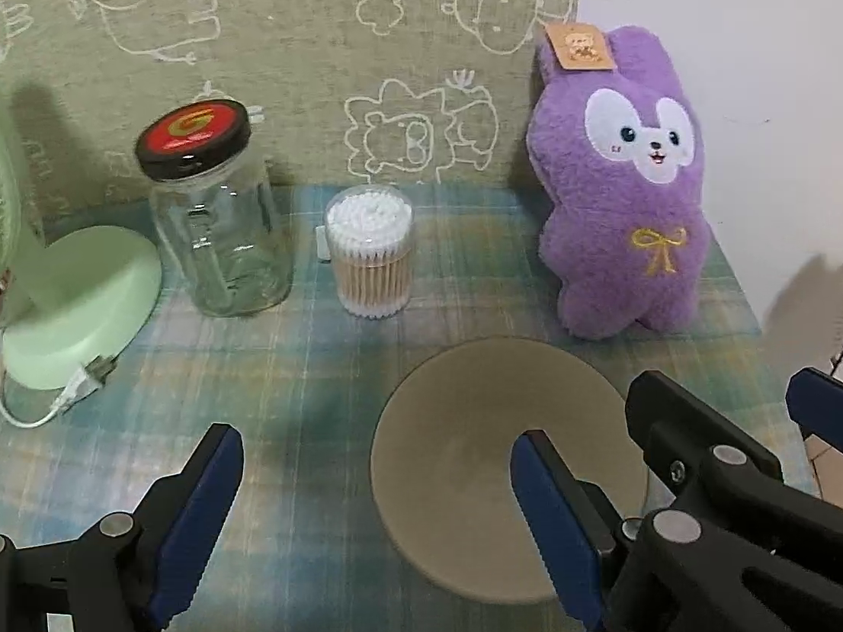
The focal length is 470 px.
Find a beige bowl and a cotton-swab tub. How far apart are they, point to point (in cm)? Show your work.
Beige bowl: pixel (469, 448), depth: about 22.4 cm
Cotton-swab tub: pixel (370, 250), depth: about 27.5 cm
Offset in the image plane: about 11.5 cm
Depth offset = 27.5 - 22.4 = 5.1 cm
Total distance = sqrt(offset in the image plane^2 + depth offset^2) = sqrt(11.5^2 + 5.1^2) = 12.6 cm
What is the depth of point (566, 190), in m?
0.283
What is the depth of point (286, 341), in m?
0.317
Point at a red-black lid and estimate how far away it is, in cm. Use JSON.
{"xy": [193, 138], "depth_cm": 23.5}
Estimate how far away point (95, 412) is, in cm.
28.5
